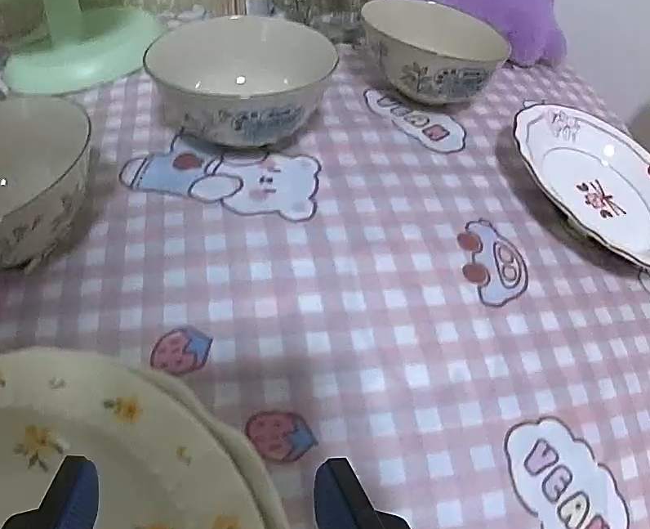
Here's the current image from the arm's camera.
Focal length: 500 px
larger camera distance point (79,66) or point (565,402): point (79,66)
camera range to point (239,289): 270 millimetres
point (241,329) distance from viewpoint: 255 millimetres
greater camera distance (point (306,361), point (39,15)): point (39,15)
